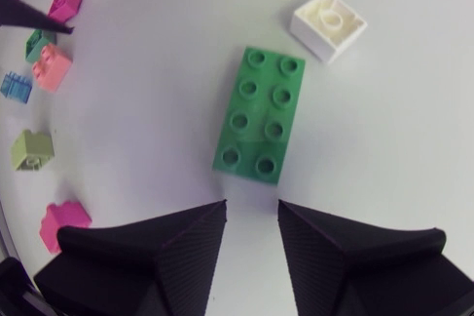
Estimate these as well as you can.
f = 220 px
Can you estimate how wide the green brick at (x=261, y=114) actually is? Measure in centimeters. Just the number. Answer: 3.0
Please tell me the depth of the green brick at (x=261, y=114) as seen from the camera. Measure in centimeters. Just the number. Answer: 10.0
